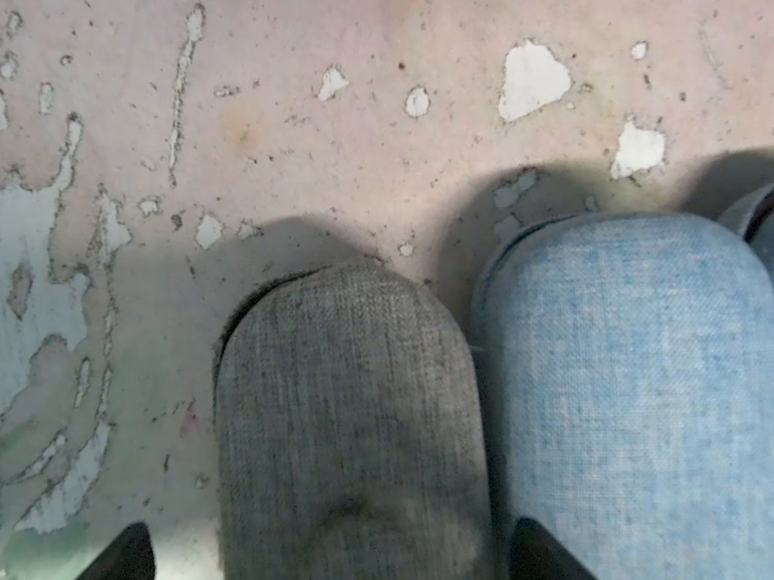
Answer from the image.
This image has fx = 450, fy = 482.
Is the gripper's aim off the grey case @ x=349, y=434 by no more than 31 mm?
yes

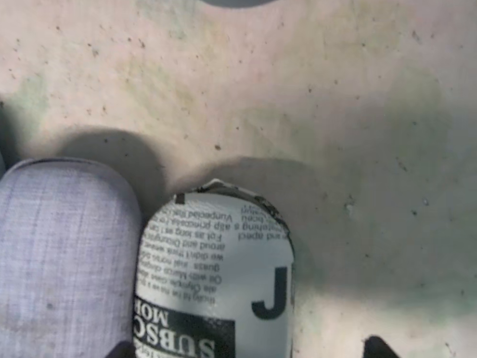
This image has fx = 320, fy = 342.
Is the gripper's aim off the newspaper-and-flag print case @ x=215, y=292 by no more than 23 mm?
yes

